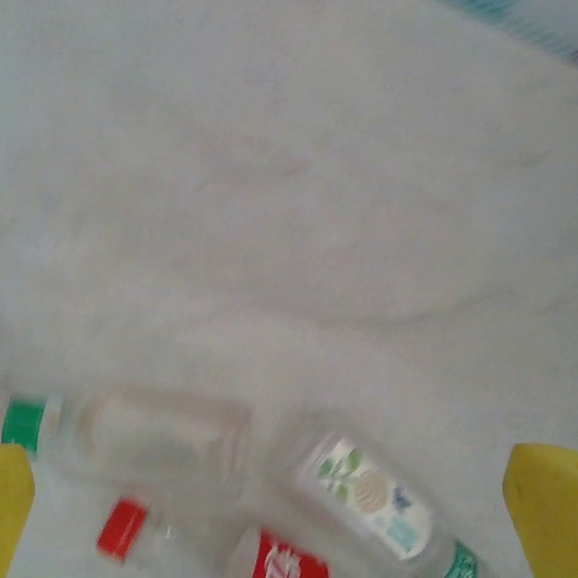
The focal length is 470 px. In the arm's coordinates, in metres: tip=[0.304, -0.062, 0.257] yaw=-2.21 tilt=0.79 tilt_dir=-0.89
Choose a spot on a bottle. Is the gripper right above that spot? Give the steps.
Bottle: at (165, 442)
Spot straight below the gripper: (181, 447)
Error right in the picture ≈ -0.010 m
Error up in the picture ≈ 0.004 m
Picture right, in the arm's axes = (cos(yaw), sin(yaw)) = (cos(-2.21), sin(-2.21)) = (-0.597, -0.803)
Picture up, in the arm's axes = (-sin(yaw), cos(yaw)) = (0.803, -0.597)
Move = error right × picture right + error up × picture up = -0.010 × (-0.597, -0.803) + 0.004 × (0.803, -0.597) = (0.009, 0.006) m
New position = tip + move = (0.304, -0.062) + (0.009, 0.006) = (0.313, -0.056) m
Length of the move = √(0.009² + 0.006²) = 0.011 m
Lined up (within 0.02 m)? 0.011 < 0.02, so yes
